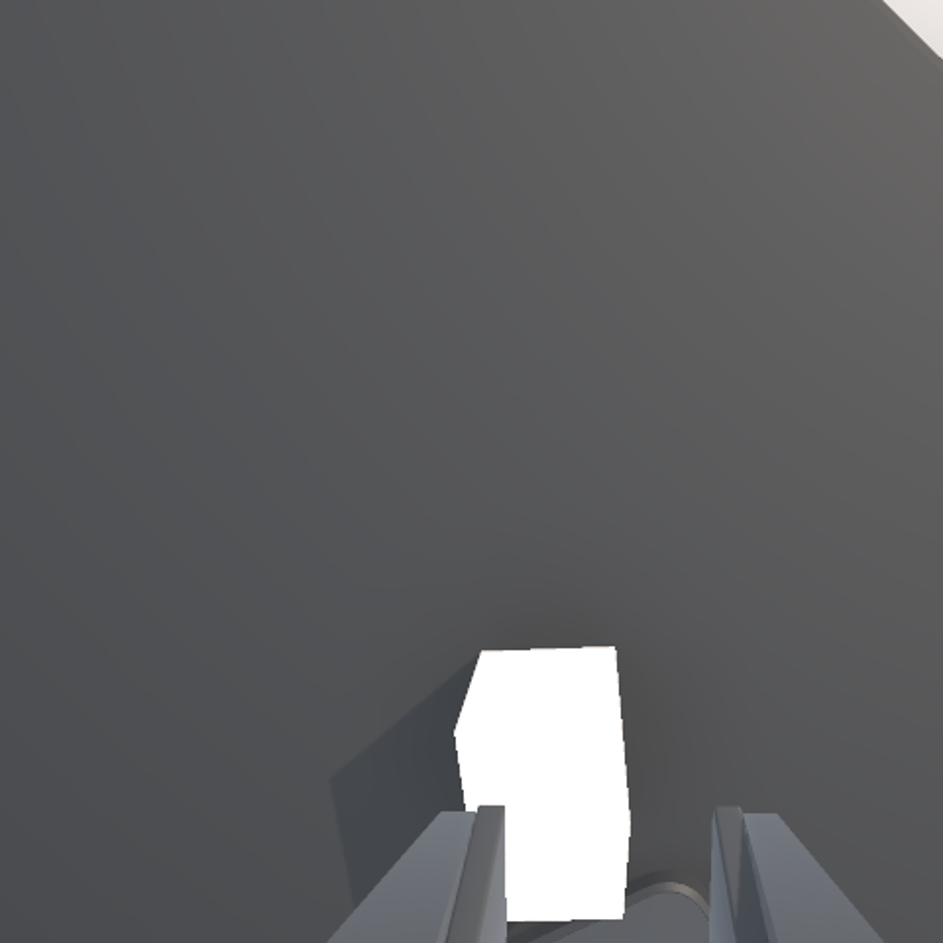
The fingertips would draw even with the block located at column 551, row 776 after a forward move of 15.3 centimetres.
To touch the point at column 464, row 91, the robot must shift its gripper 3.1 centimetres to the left, 8.4 centimetres up and 16.4 centimetres forward.
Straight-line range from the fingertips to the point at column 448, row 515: 18.6 centimetres.
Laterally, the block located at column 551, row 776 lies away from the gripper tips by 1.4 centimetres to the left.
